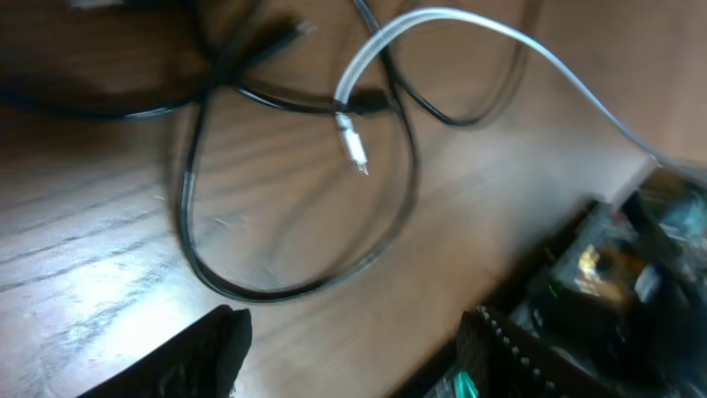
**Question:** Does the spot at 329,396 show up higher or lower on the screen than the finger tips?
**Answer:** lower

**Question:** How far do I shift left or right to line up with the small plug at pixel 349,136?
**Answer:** 3 mm left

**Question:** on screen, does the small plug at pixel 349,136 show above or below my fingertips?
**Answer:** above

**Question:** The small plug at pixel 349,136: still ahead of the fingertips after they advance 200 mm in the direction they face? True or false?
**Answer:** false

